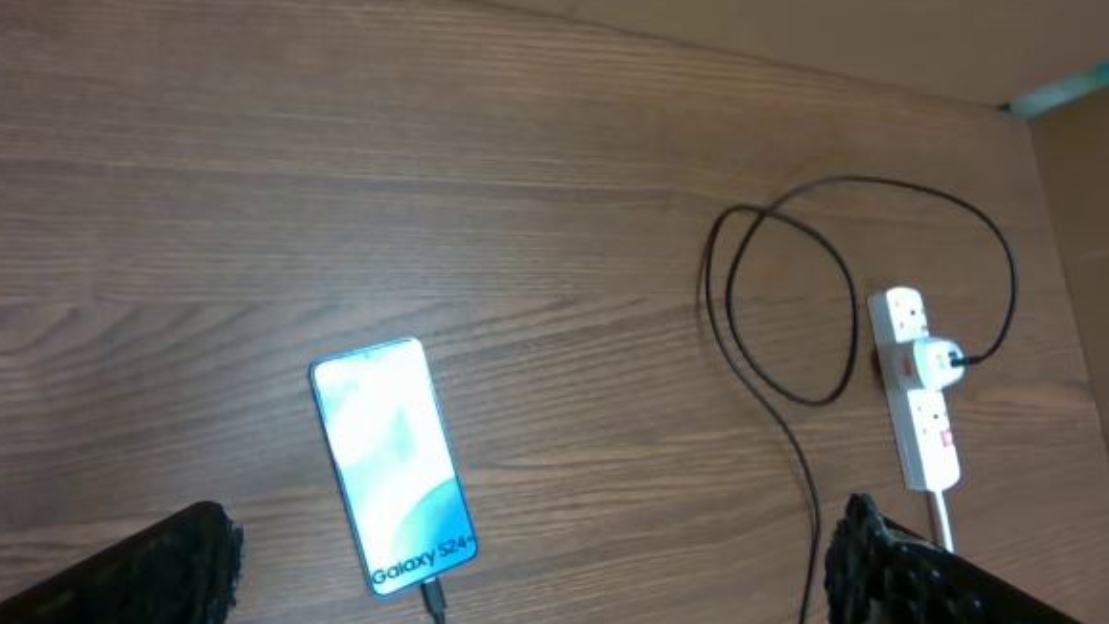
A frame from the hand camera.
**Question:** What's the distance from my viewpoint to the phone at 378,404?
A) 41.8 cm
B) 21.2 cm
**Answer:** A

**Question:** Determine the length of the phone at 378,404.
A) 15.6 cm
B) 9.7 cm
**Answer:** A

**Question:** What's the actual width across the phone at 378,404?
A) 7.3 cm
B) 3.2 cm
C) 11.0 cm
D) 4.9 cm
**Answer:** A

